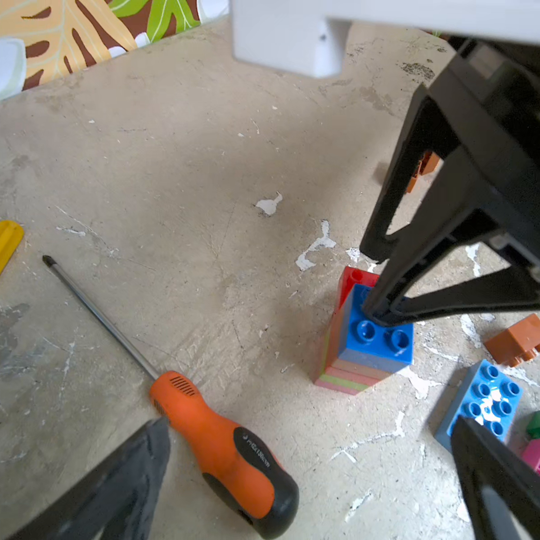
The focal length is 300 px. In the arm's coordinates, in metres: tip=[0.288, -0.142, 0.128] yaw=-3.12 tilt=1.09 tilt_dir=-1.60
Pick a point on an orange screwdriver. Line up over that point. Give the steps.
Orange screwdriver: at (244, 473)
Going straight down, the gripper lands at: (297, 465)
Gap right in the picture ≈ -0.029 m
Gap up in the picture ≈ -0.005 m
Picture right, in the arm's axes = (cos(yaw), sin(yaw)) = (cos(-3.12), sin(-3.12)) = (-1.000, -0.022)
Picture up, in the arm's axes = (-sin(yaw), cos(yaw)) = (0.022, -1.000)
Move = gap right × picture right + gap up × picture up = -0.029 × (-1.000, -0.022) + (-0.005) × (0.022, -1.000) = (0.029, 0.006) m
Goal = tip + move = (0.288, -0.142) + (0.029, 0.006) = (0.317, -0.136) m
Length of the move = √(0.029² + 0.006²) = 0.030 m
Lined up before moving (within 0.02 m)? 0.030 ≥ 0.02, so no
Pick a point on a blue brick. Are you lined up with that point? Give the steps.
Blue brick: at (487, 400)
Going straight down, the gripper lands at: (297, 465)
Gap right in the picture ≈ 0.131 m
Gap up in the picture ≈ 0.035 m
Picture right, in the arm's axes = (cos(yaw), sin(yaw)) = (cos(-3.12), sin(-3.12)) = (-1.000, -0.022)
Picture up, in the arm's axes = (-sin(yaw), cos(yaw)) = (0.022, -1.000)
Move = gap right × picture right + gap up × picture up = 0.131 × (-1.000, -0.022) + 0.035 × (0.022, -1.000) = (-0.130, -0.038) m
Goal = tip + move = (0.288, -0.142) + (-0.130, -0.038) = (0.158, -0.180) m
Length of the move = √((-0.130)² + (-0.038)²) = 0.135 m
Lined up (within 0.02 m)? 0.135 ≥ 0.02, so no
